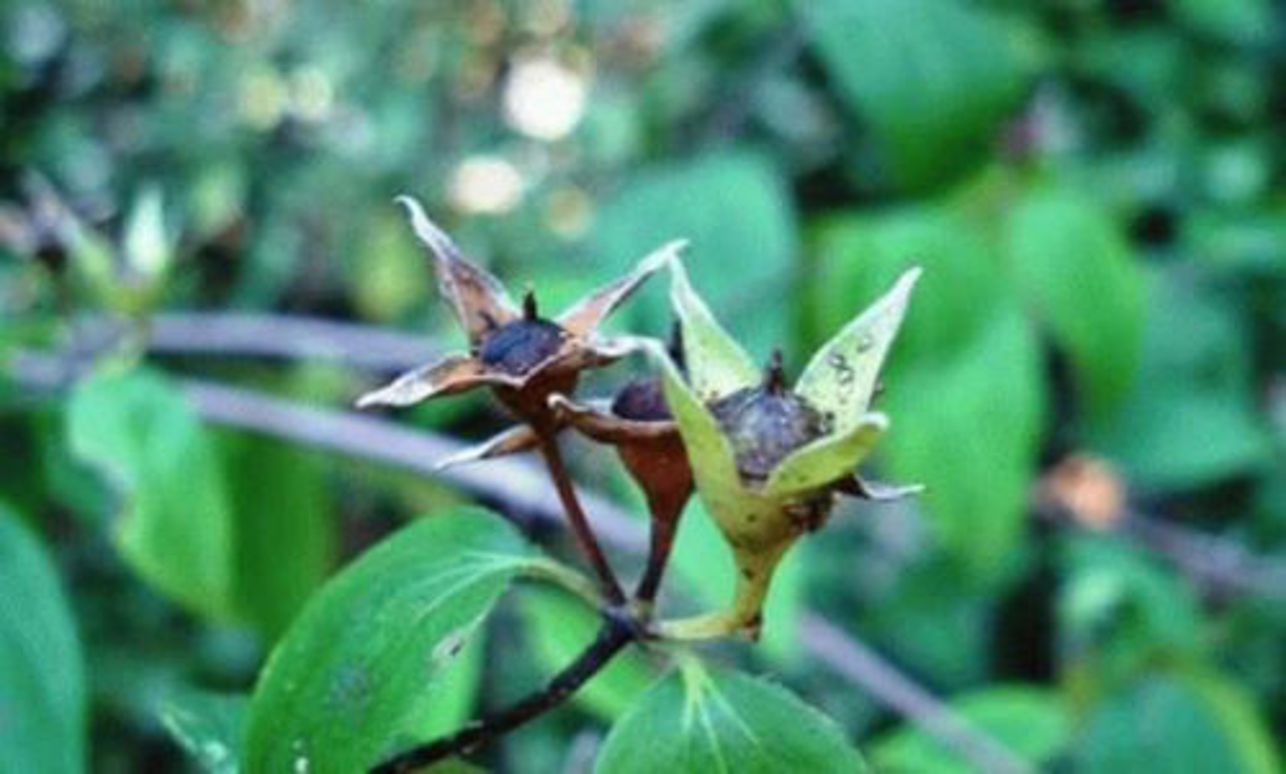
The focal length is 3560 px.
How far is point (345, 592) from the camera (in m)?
0.209
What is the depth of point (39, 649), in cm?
28.1
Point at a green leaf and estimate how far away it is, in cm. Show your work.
Location: (379, 646)
Endpoints: (261, 770), (497, 518)
Apparent span = sqrt((497 - 261)^2 + (770 - 518)^2) = 345 px
True span: about 2.0 cm
Distance from the camera = focal length * true span / apparent span = 3560 * 2.0 / 345 = 20.6 cm
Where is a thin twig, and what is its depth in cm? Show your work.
Location: (520, 708)
Endpoints: (371, 772), (636, 633)
Apparent span = sqrt((636 - 371)^2 + (772 - 633)^2) = 299 px
True span: about 1.7 cm
Distance from the camera = focal length * true span / apparent span = 3560 * 1.7 / 299 = 20.2 cm
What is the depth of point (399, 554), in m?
0.211
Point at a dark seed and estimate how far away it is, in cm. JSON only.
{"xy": [520, 345], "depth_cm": 19.9}
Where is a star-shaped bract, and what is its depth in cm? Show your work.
Location: (790, 471)
Endpoints: (718, 633), (909, 271)
Apparent span = sqrt((909 - 718)^2 + (633 - 271)^2) = 409 px
True span: about 2.2 cm
Distance from the camera = focal length * true span / apparent span = 3560 * 2.2 / 409 = 19.1 cm
